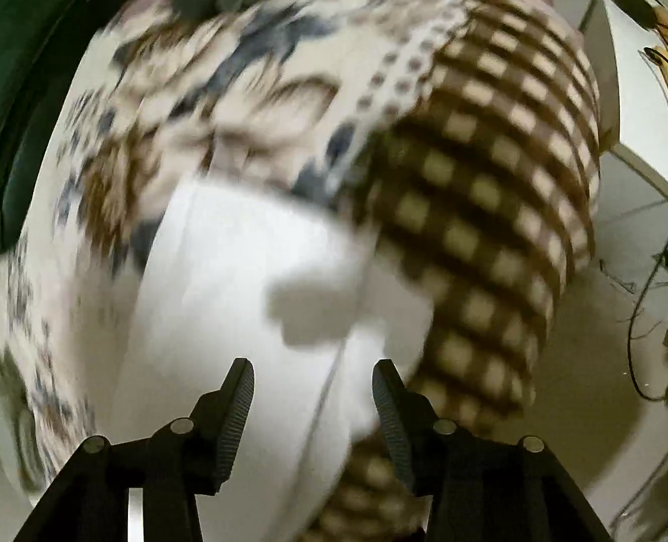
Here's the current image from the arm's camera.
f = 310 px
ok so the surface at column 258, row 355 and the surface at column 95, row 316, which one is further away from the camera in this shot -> the surface at column 95, row 316
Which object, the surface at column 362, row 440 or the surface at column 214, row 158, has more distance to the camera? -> the surface at column 214, row 158
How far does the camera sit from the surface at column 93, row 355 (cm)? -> 29 cm
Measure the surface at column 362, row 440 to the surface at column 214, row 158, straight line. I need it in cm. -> 25 cm
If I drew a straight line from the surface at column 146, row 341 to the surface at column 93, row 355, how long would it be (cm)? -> 13 cm
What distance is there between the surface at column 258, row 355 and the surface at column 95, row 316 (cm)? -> 24 cm
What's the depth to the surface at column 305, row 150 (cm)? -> 22 cm
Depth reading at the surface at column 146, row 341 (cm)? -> 25 cm
